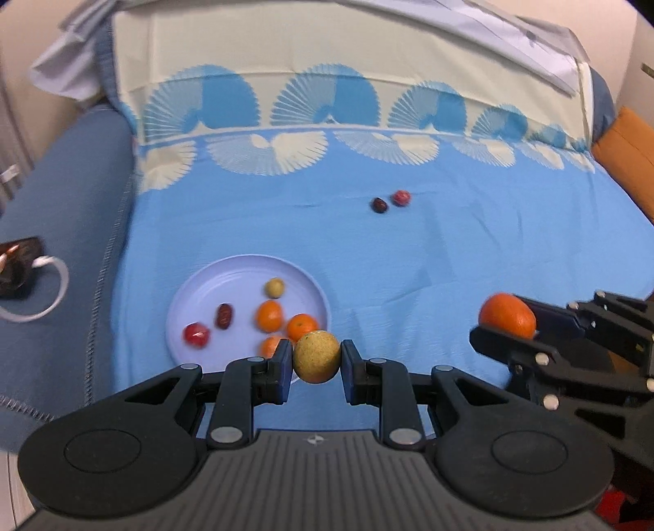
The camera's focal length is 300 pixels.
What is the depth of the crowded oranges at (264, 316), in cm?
36.4
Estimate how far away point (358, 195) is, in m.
0.56
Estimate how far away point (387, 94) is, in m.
0.67
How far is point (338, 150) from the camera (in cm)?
65.7
